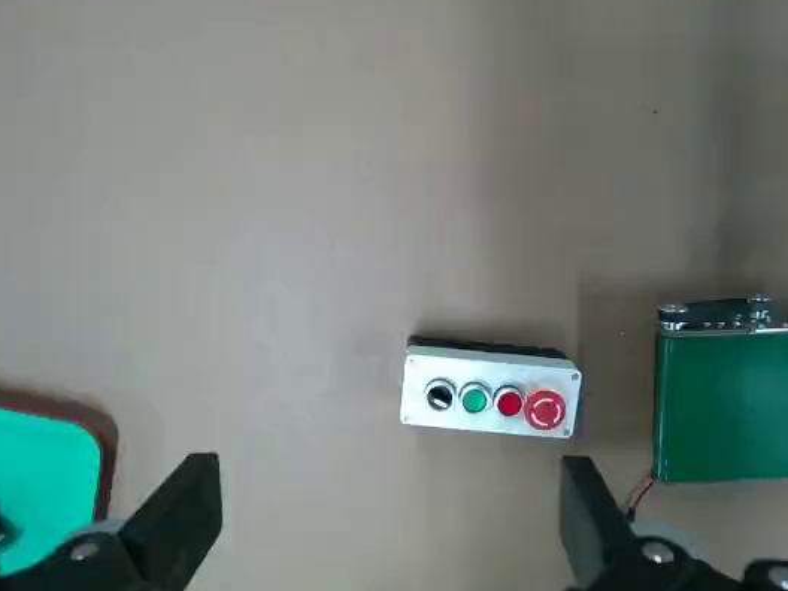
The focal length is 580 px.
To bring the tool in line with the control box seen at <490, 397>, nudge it right.
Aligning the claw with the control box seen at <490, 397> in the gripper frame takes 6.4 cm right and 11.3 cm down.
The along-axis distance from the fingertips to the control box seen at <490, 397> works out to 38.4 cm.
